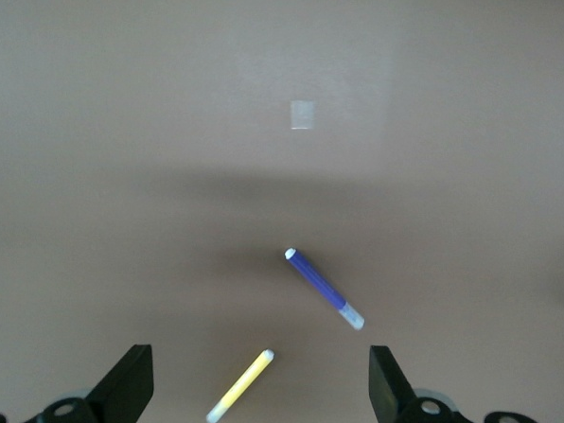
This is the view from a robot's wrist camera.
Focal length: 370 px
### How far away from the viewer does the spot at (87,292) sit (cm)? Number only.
46.0

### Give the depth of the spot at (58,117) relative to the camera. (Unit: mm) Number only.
410

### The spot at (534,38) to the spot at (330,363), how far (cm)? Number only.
43.8

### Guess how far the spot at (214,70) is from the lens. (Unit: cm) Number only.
39.4

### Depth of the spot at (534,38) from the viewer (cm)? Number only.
37.8

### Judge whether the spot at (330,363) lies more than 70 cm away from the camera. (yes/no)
no

